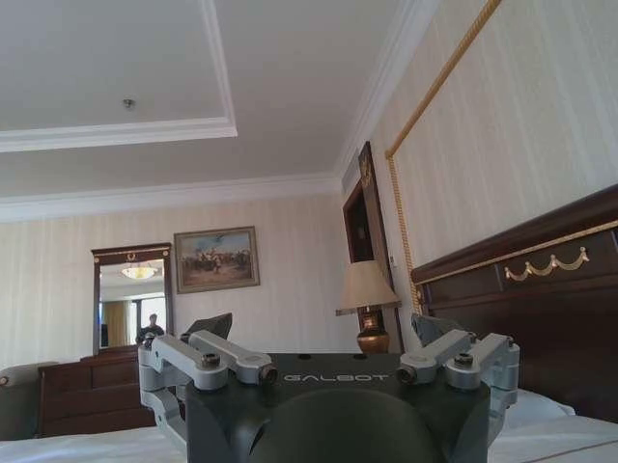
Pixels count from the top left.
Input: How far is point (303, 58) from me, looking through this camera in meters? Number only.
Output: 2.24
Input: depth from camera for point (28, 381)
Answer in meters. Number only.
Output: 2.87
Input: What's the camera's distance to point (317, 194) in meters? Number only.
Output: 3.97
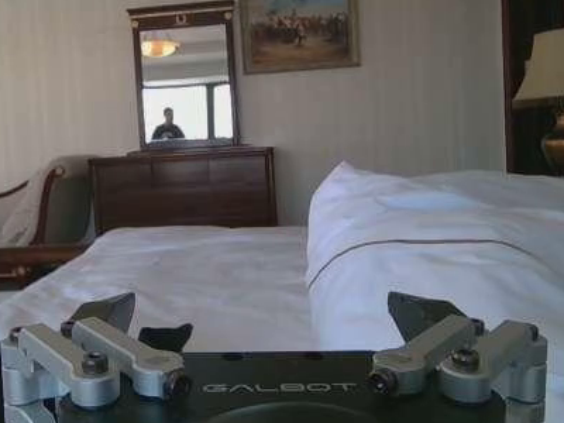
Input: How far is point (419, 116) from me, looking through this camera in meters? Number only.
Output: 3.80
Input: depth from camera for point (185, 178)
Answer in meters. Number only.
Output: 3.37
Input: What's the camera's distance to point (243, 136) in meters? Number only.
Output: 3.81
